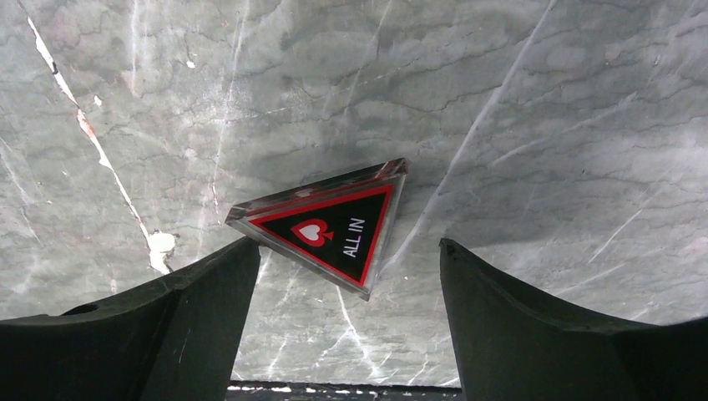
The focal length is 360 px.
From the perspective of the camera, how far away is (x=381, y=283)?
168mm

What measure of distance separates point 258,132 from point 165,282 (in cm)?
5.4

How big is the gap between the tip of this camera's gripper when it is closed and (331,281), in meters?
0.020

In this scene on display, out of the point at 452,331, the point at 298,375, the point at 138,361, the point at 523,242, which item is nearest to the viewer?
the point at 138,361

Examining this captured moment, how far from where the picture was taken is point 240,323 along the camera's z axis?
0.419 ft

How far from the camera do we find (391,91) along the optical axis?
11.1 centimetres

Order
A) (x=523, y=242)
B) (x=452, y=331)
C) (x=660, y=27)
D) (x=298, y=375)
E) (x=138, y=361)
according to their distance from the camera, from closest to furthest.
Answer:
(x=138, y=361) → (x=660, y=27) → (x=452, y=331) → (x=523, y=242) → (x=298, y=375)

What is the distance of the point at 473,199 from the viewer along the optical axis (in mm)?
135

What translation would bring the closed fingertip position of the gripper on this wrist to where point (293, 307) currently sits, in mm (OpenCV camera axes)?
(-28, 36, 34)

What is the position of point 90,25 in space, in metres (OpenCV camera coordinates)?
(-0.077, -0.049, 0.102)

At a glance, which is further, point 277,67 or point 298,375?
point 298,375

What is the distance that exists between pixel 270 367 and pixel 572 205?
0.192 metres

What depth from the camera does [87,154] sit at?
13.0cm

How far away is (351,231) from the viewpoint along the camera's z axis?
0.137 m

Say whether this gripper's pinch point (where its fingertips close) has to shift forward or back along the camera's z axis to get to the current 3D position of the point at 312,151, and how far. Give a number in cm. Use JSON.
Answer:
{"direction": "back", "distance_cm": 2.4}

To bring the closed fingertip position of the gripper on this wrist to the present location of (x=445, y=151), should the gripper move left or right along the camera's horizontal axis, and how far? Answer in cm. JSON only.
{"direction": "right", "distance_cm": 3.5}

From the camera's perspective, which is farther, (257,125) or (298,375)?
(298,375)

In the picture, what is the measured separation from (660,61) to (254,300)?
7.21 inches

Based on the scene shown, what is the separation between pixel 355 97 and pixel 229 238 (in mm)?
84

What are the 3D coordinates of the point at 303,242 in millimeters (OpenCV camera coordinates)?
(-22, 17, 140)

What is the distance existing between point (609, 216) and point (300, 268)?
0.127 m

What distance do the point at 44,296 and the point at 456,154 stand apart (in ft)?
0.716

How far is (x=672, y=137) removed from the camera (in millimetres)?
116

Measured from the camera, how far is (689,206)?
0.438 ft

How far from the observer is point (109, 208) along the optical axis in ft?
0.478

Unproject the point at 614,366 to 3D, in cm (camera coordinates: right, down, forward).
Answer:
(3.5, 2.3, 5.0)

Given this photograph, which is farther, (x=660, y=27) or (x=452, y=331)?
(x=452, y=331)
